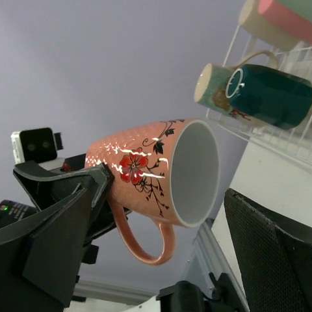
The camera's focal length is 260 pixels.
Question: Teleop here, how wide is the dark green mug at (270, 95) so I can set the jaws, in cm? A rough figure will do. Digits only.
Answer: 7

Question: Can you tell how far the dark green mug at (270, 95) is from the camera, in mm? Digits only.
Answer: 367

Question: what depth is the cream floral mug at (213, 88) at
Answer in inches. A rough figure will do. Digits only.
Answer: 17

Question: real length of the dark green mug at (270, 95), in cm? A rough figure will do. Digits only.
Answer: 13

